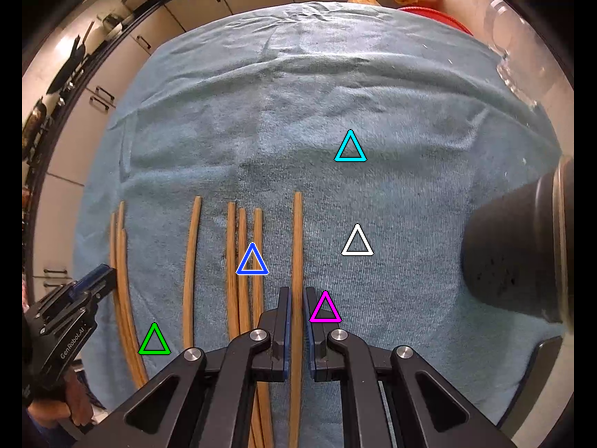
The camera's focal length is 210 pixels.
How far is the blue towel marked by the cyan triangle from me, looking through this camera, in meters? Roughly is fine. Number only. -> 0.13
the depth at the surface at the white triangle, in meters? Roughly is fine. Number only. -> 0.13
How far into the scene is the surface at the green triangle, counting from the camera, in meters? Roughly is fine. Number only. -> 0.15
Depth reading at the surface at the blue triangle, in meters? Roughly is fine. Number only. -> 0.13
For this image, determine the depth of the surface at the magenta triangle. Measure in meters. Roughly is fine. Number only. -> 0.12
